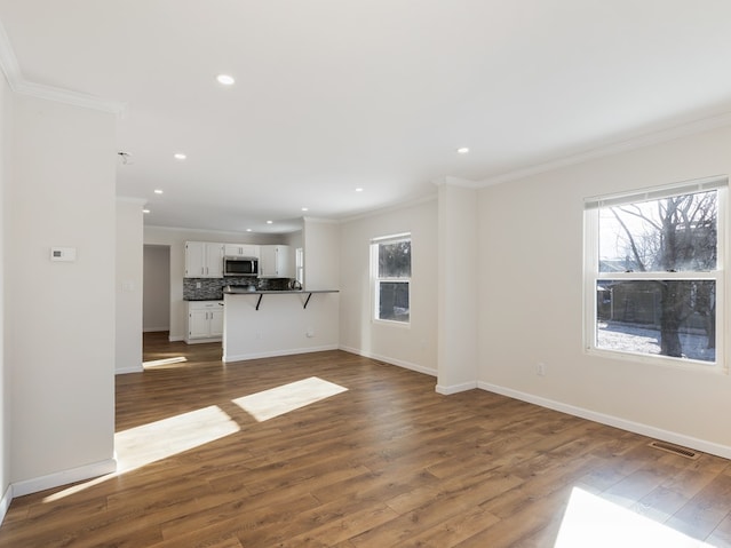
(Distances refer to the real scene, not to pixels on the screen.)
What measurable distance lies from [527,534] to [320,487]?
1.19 metres

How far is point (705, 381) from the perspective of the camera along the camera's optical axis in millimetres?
2897

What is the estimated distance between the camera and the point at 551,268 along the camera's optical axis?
390 cm

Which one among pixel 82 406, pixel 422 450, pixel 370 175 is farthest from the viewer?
pixel 370 175

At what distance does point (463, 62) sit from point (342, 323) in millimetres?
5712

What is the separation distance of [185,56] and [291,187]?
281cm

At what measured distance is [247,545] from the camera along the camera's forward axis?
6.19ft

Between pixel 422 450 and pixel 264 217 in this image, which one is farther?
pixel 264 217

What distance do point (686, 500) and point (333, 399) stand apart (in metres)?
2.96

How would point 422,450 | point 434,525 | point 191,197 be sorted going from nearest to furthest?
point 434,525 < point 422,450 < point 191,197

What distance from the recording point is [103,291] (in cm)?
253

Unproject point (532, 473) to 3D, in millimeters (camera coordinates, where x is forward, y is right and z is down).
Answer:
(2617, 1116, 1331)

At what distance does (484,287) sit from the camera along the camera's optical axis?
15.1ft

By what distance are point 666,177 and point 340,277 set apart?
206 inches

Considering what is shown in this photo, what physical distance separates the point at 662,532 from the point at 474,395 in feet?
7.89

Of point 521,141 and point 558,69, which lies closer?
point 558,69

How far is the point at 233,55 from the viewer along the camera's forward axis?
80.3 inches

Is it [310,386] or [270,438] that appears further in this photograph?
[310,386]

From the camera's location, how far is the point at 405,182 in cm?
465

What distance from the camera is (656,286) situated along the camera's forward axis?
3.22 meters

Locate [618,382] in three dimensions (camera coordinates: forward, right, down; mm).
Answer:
(3395, 2190, 942)

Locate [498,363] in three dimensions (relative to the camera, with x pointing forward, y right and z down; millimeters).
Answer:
(4468, 1513, 1018)

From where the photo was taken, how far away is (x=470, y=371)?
4.65m
